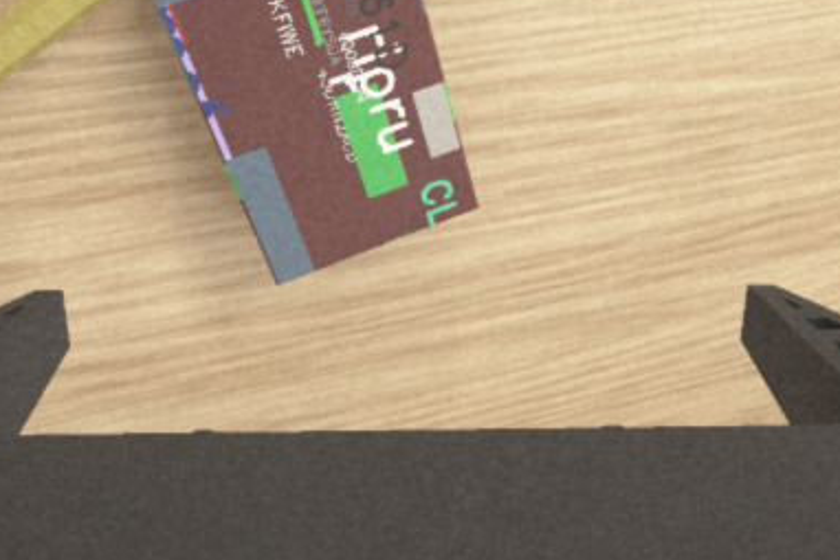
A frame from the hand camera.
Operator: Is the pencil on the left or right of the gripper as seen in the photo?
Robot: Left
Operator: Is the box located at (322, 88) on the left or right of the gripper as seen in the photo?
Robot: Left
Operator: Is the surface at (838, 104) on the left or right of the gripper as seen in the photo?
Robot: Right
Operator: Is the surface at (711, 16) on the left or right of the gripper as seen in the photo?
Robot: Right
